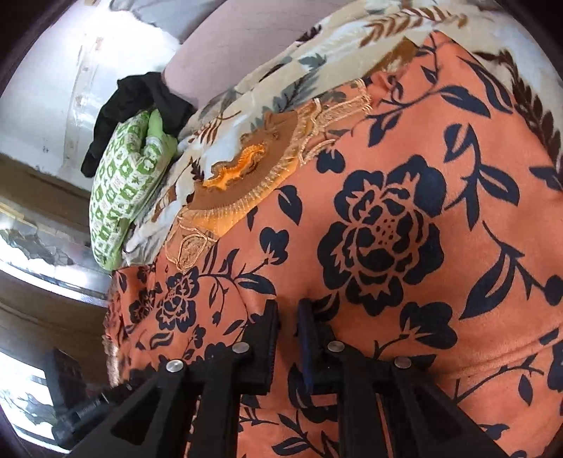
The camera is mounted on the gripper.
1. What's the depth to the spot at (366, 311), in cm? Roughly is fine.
Looks like 9 cm.
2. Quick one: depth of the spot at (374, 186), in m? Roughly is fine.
It's roughly 0.11 m from the lens.
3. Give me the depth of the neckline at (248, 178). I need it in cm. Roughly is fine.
About 19 cm.
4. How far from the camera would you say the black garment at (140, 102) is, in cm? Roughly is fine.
Somewhere near 37 cm.
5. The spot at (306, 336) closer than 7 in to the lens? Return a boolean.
true
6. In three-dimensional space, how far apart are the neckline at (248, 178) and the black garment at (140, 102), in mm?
Somewhere around 493 mm.
